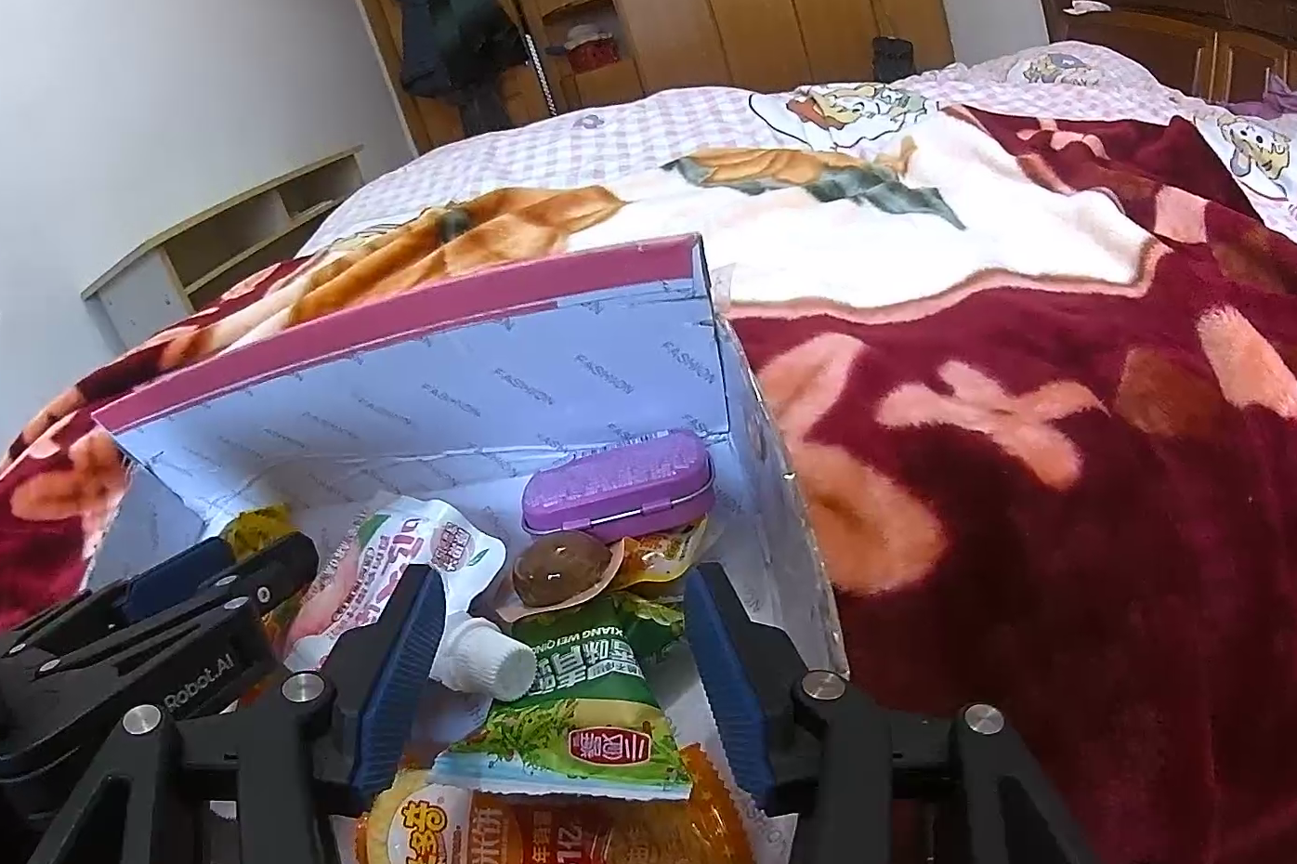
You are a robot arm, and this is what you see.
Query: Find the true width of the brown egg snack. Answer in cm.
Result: 3.0 centimeters
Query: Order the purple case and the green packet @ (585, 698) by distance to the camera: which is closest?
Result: The green packet
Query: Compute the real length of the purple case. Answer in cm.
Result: 5.6 centimeters
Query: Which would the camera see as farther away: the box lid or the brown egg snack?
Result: The box lid
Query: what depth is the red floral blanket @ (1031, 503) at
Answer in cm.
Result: 12.5 centimeters
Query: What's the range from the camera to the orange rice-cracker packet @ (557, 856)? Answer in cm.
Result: 10.1 centimeters
